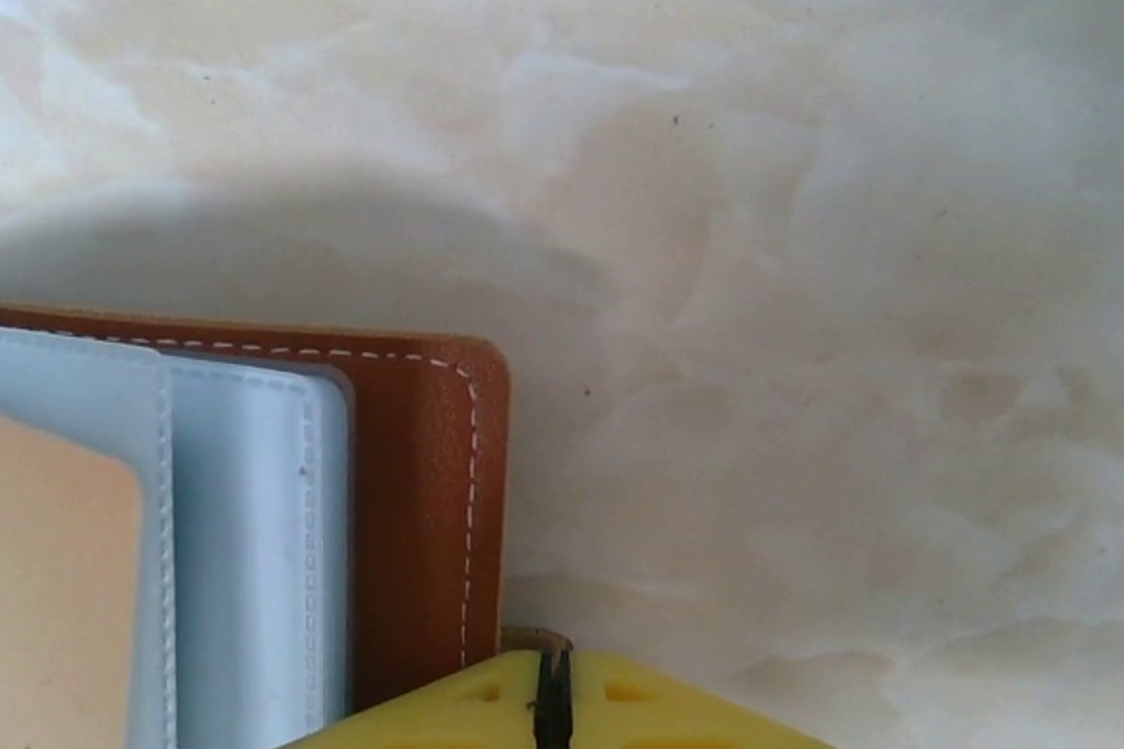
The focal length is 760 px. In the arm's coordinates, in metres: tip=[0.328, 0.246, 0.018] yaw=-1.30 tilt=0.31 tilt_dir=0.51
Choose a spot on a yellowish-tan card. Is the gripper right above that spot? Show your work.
Yellowish-tan card: at (37, 511)
Where the gripper would land: (561, 652)
Error right in the image ≈ -0.054 m
Error up in the image ≈ 0.025 m
Image right, in the arm's axes = (cos(yaw), sin(yaw)) = (cos(-1.30), sin(-1.30)) = (0.267, -0.964)
Image up, in the arm's axes = (-sin(yaw), cos(yaw)) = (0.964, 0.267)
Move = error right × image right + error up × image up = -0.054 × (0.267, -0.964) + 0.025 × (0.964, 0.267) = (0.010, 0.059) m
New position = tip + move = (0.328, 0.246) + (0.010, 0.059) = (0.338, 0.305) m
Distance to move = √(0.010² + 0.059²) = 0.060 m
Lined up (within 0.02 m)? 0.060 ≥ 0.02, so no
